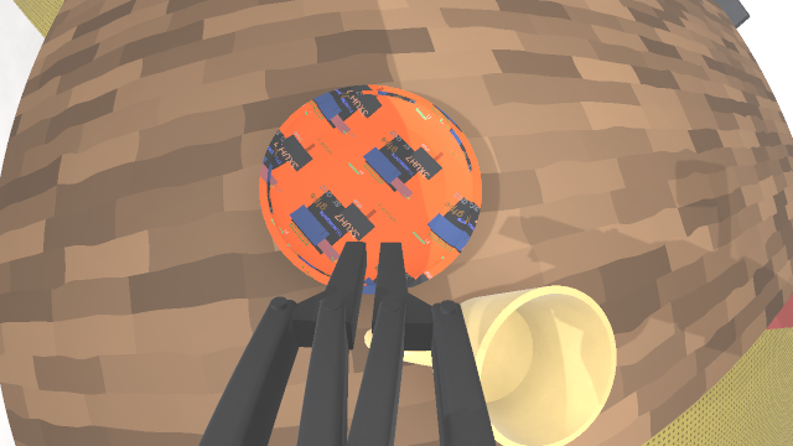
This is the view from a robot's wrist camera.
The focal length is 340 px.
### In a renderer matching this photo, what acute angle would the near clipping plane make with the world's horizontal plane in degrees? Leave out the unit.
16

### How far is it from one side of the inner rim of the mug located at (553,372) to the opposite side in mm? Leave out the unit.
65

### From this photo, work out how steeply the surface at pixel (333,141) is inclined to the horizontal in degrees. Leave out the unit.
0

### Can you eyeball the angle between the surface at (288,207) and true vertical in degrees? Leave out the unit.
68

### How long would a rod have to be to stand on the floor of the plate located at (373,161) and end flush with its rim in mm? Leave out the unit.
10

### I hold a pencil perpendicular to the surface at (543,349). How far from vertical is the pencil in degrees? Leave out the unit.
89

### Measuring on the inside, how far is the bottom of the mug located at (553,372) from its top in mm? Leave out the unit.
74

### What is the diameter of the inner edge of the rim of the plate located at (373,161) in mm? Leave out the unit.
125

